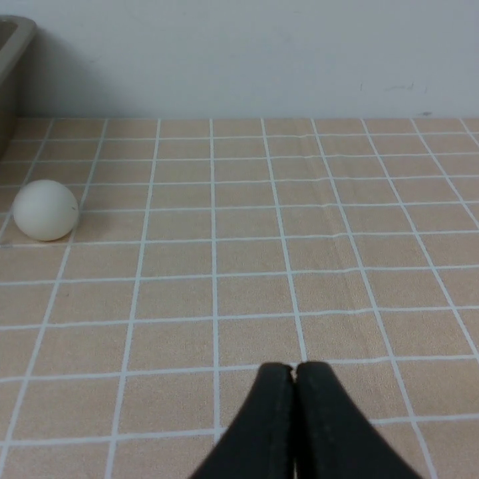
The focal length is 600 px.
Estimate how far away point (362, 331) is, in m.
0.345
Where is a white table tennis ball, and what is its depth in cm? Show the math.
Position in the image: (44, 203)
Opposite edges: (45, 179), (45, 240)
Size in the image = 240 − 179 = 61 px
Physical size ≈ 4.0 cm
Depth = focal length × physical size ÷ size in the image = 600 × 4.0 ÷ 61 = 39.3 cm
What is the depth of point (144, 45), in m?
0.531
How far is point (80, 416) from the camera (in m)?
0.298
